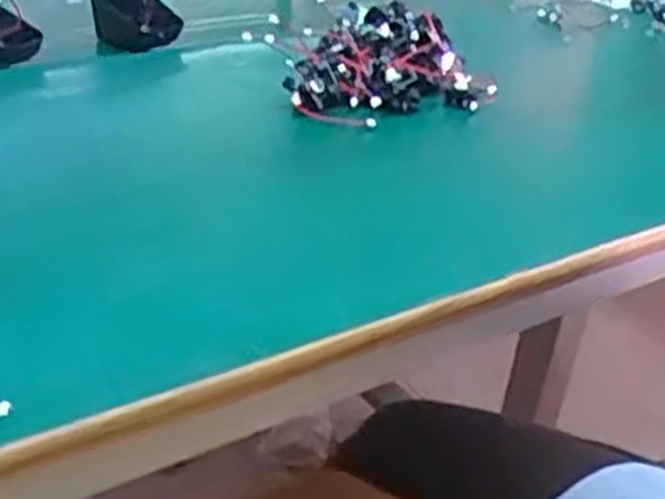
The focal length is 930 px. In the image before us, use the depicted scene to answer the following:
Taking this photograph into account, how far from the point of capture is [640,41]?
2.635ft

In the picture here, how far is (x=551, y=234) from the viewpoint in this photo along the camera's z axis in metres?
0.870

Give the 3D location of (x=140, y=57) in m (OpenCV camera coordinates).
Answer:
(-0.131, -0.130, 0.631)

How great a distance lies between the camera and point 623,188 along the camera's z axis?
0.872m

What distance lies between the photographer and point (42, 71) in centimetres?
58.7

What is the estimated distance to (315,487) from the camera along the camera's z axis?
0.517m

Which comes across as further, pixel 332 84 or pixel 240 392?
pixel 332 84

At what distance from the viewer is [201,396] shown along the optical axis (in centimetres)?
32.5

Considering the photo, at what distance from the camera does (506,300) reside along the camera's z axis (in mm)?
417

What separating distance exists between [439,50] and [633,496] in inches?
11.82

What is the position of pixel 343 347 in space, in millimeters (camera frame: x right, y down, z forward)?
(4, 38, 360)

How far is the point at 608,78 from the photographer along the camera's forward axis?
2.654ft

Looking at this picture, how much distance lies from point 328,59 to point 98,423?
34.9cm

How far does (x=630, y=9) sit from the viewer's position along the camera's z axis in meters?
0.877

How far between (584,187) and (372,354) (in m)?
0.539

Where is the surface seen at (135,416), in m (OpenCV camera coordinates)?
(-0.067, 0.056, 0.310)

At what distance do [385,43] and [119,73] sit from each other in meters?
0.175

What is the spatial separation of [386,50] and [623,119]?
1.032ft

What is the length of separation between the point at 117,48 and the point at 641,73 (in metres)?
0.444
